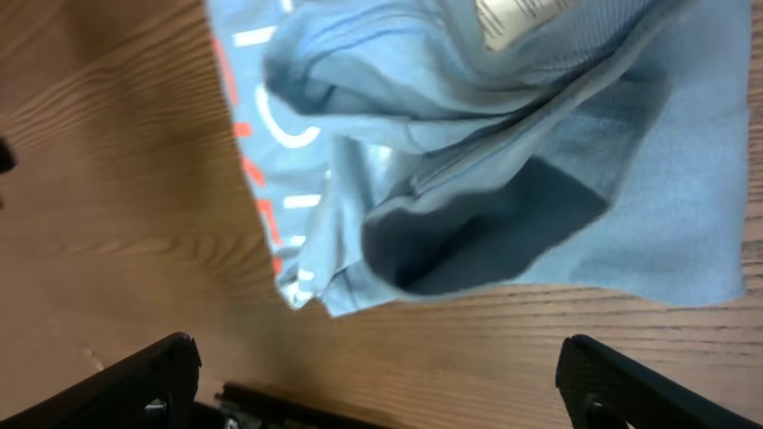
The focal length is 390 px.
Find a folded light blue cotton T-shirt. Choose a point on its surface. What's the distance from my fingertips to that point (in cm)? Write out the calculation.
Where the fingertips would meet: at (377, 355), depth ~ 9.5 cm
Folded light blue cotton T-shirt: at (560, 107), depth ~ 12.2 cm
Forward = object depth - fingertip depth = 12.2 - 9.5 = 2.7 cm
Right of the fingertips ~ 5.8 cm
Down from the fingertips ~ -6.8 cm
Total distance = sqrt(forward**2 + right**2 + down**2) = sqrt(2.7**2 + 5.8**2 + (-6.8)**2) = 9.3 cm
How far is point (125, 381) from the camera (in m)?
0.069
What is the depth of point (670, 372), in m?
0.200
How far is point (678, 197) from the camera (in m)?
0.140
